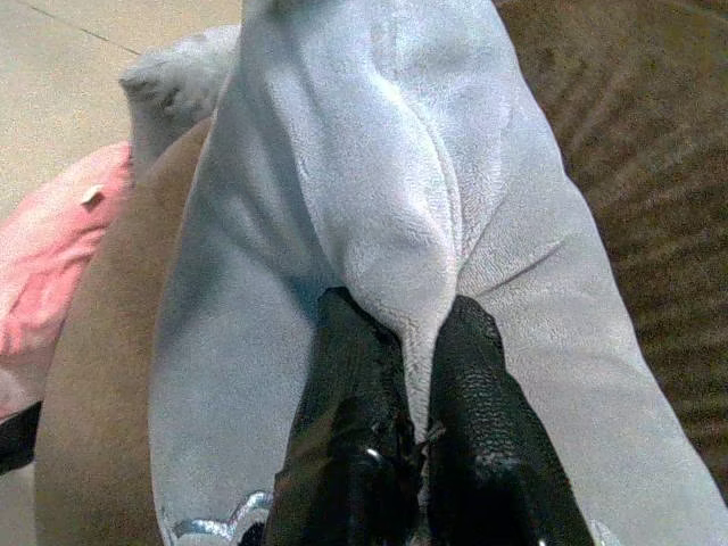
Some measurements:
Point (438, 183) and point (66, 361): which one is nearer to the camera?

point (438, 183)

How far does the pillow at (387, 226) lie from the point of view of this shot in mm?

80

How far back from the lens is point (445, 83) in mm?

102

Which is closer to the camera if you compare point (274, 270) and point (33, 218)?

point (274, 270)

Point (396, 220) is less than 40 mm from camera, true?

No

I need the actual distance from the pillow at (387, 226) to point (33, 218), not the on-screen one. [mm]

535

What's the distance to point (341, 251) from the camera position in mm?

83

